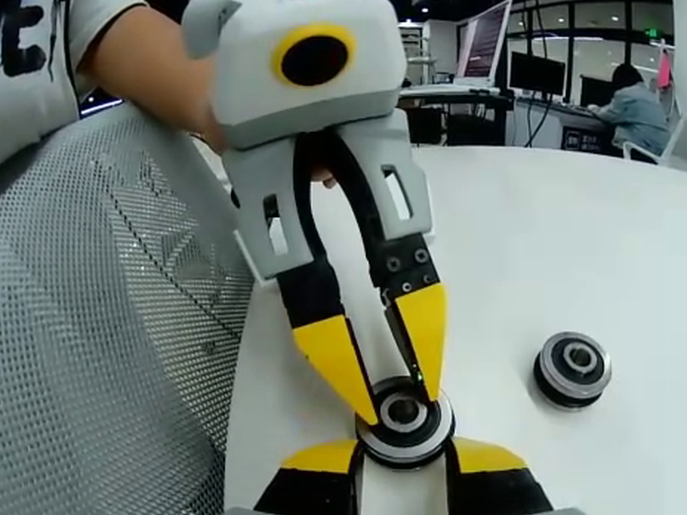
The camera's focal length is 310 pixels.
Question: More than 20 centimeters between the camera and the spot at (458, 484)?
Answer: nope

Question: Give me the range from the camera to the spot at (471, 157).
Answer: 47.6 centimeters

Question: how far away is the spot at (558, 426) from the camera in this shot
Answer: 10.5 centimeters

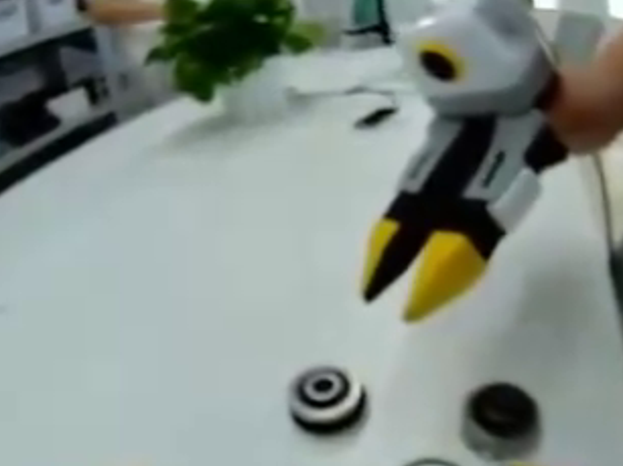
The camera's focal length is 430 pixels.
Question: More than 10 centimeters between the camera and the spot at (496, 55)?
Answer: yep

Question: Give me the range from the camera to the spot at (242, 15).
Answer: 74.7 centimeters

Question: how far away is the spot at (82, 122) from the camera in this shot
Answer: 214.1 centimeters

